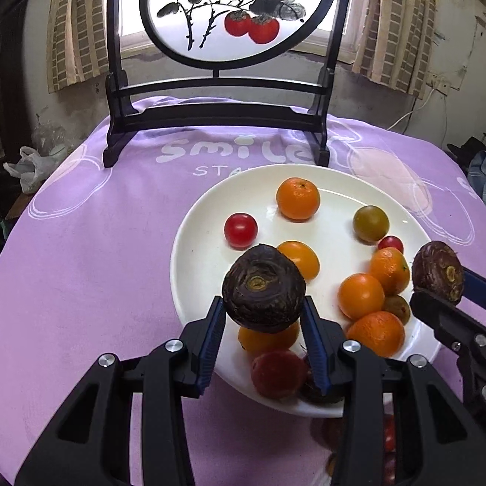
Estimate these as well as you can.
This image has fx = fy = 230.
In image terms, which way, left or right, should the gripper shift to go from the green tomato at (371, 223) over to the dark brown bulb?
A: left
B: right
A
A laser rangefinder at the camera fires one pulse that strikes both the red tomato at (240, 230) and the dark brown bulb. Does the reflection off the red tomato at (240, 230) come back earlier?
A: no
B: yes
A
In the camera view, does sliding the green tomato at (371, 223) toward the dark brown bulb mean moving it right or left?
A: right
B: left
B
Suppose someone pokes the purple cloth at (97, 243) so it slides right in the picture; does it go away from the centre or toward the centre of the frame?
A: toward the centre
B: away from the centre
A
